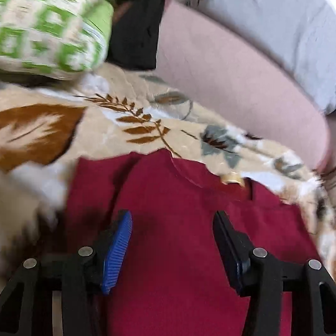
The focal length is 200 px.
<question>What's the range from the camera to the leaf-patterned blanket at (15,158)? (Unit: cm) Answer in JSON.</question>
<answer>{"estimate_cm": 15.1}</answer>
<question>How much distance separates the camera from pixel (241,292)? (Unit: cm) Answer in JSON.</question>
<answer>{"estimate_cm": 6.4}</answer>
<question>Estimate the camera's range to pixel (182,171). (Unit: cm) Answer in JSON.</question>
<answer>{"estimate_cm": 25.5}</answer>
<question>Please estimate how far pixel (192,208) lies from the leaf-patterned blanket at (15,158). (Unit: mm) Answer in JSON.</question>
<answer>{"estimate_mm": 194}</answer>
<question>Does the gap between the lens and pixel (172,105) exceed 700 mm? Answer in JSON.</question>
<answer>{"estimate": false}</answer>
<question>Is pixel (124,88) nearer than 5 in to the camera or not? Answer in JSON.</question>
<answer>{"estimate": false}</answer>
